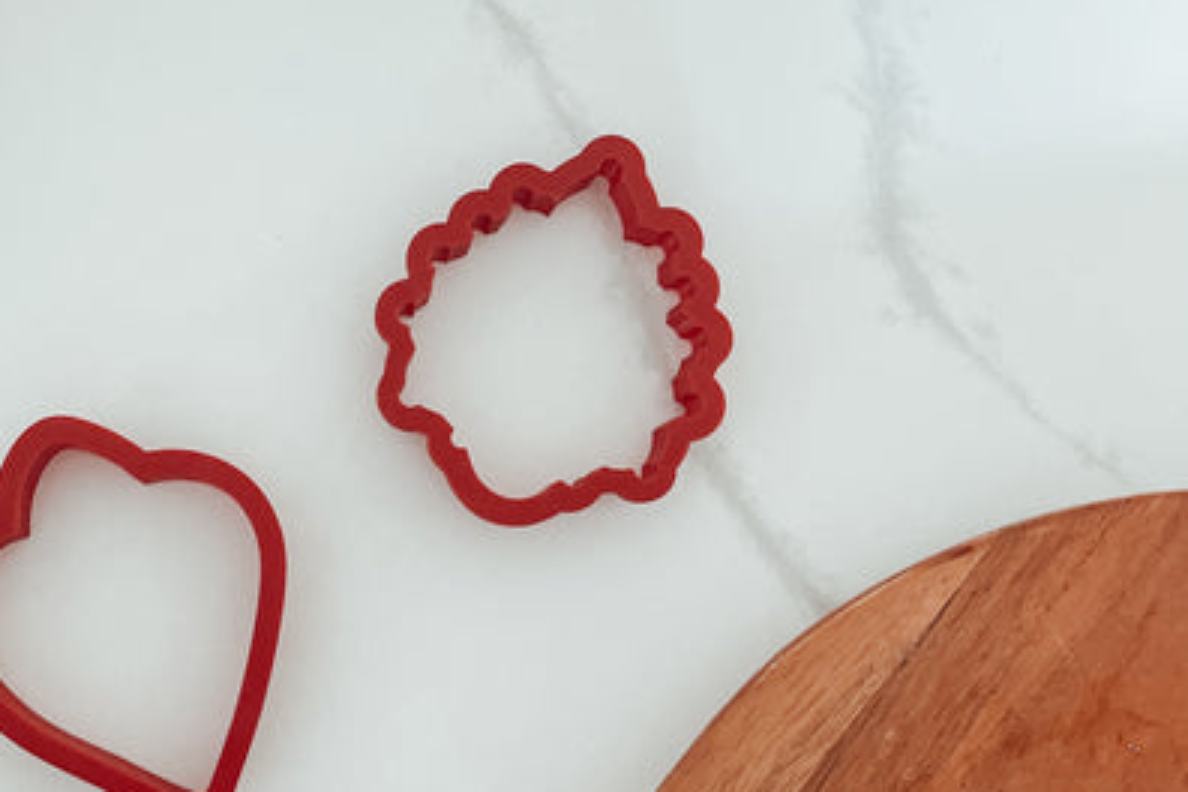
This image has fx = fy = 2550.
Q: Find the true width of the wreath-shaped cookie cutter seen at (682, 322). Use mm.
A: That'd be about 74mm.
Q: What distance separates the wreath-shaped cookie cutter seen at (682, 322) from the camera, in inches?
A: About 22.3in.
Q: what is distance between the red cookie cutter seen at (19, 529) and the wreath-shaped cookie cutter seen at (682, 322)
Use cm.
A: It's about 15.3cm.
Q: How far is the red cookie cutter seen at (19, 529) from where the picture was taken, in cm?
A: Estimated at 55.5cm.
